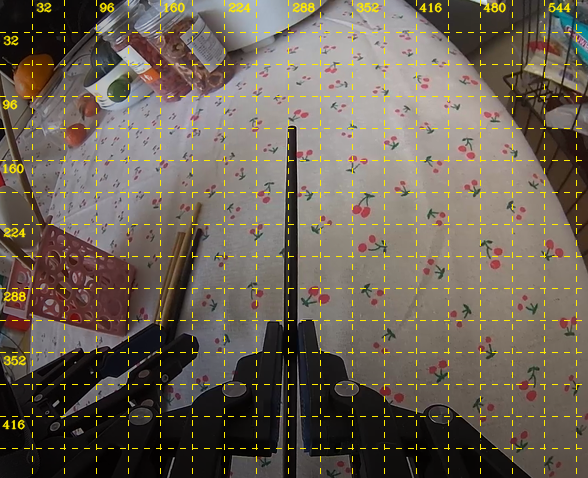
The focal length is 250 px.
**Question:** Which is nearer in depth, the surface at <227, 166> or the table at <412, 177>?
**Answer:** the table at <412, 177>

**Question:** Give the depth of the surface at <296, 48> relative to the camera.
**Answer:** 28.4 centimeters

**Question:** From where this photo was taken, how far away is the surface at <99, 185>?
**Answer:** 32.9 centimeters

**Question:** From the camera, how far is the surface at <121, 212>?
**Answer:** 28.9 centimeters

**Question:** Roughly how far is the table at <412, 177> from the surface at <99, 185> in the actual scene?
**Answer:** 36.1 centimeters

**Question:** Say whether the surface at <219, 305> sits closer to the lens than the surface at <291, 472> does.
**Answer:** no

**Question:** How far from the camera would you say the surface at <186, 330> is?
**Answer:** 20.6 centimeters

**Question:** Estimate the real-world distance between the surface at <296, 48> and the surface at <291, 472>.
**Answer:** 35.9 centimeters

